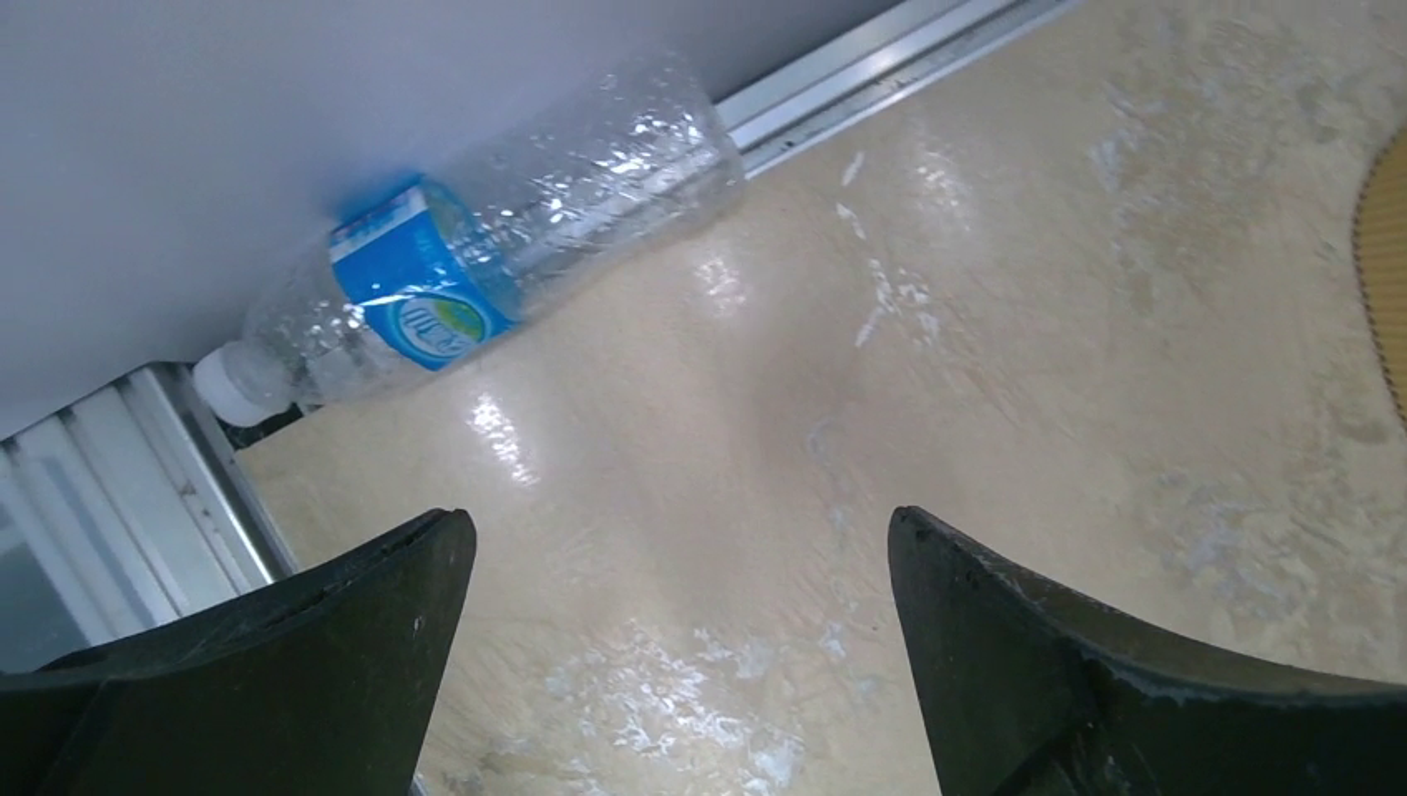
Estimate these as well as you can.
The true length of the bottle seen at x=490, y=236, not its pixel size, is 0.22 metres.
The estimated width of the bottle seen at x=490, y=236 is 0.06 metres.
